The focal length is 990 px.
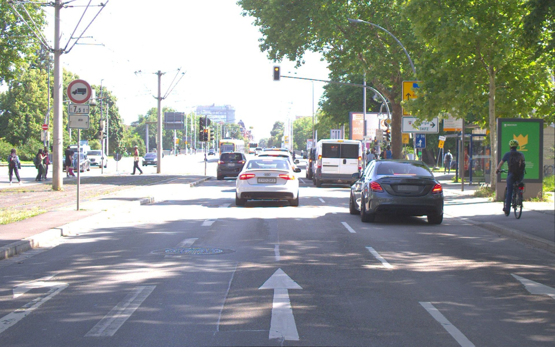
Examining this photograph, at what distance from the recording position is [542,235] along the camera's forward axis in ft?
58.3

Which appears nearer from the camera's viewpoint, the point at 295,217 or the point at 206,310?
the point at 206,310

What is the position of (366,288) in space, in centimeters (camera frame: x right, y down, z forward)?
(102, 132, 1113)

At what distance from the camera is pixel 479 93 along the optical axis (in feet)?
105

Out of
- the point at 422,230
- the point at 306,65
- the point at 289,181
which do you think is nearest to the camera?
the point at 422,230

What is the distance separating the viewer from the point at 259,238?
17093mm

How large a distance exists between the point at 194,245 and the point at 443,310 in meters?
6.67

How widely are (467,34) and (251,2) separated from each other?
25924 mm

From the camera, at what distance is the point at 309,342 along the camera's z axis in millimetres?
7955

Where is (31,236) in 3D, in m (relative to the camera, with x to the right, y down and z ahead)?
(-4.09, 1.11, 16.61)

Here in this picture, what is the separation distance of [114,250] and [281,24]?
3908 centimetres

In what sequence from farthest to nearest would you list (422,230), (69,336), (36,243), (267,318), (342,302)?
(422,230)
(36,243)
(342,302)
(267,318)
(69,336)

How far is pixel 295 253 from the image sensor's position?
14.6 meters

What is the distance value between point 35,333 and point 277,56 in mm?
52880

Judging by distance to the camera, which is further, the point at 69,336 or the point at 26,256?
the point at 26,256

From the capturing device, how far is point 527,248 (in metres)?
16.7

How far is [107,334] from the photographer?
8285 mm

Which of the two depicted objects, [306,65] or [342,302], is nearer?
[342,302]

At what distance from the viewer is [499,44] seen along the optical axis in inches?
1224

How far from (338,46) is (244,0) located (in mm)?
6293

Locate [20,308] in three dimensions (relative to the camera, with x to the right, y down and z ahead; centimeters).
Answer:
(-254, 137, 986)

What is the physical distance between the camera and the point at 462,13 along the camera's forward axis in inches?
1311

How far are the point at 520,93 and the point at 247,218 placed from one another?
1387 centimetres
